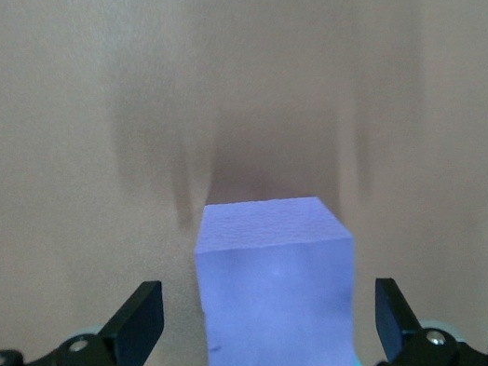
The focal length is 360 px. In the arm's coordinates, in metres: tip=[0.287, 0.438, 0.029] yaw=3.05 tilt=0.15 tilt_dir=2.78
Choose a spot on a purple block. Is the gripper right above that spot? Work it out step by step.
Purple block: pixel (272, 289)
Where the gripper would land: (269, 285)
Gap right in the image ≈ -0.001 m
Gap up in the image ≈ 0.016 m
Image right, in the arm's axes = (cos(yaw), sin(yaw)) = (cos(3.05), sin(3.05)) = (-0.996, 0.091)
Image up, in the arm's axes = (-sin(yaw), cos(yaw)) = (-0.091, -0.996)
Move = gap right * image right + gap up * image up = -0.001 * (-0.996, 0.091) + 0.016 * (-0.091, -0.996) = (0.000, -0.016) m
New position = tip + move = (0.287, 0.438) + (0.000, -0.016) = (0.287, 0.422) m
Length of the move = sqrt(0.000^2 + (-0.016)^2) = 0.016 m
Lined up (within 0.02 m)? 0.016 < 0.02, so yes
